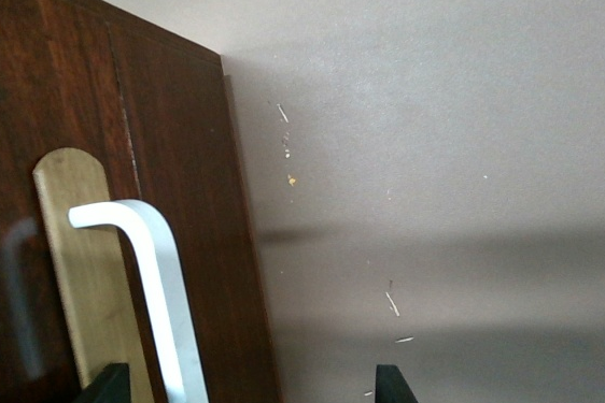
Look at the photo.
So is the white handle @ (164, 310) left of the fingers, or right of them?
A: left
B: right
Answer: A
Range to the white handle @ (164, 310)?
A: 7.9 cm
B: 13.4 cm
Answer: B
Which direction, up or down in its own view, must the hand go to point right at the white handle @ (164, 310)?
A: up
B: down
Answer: A
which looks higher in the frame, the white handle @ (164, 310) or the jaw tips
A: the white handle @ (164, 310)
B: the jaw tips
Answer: A
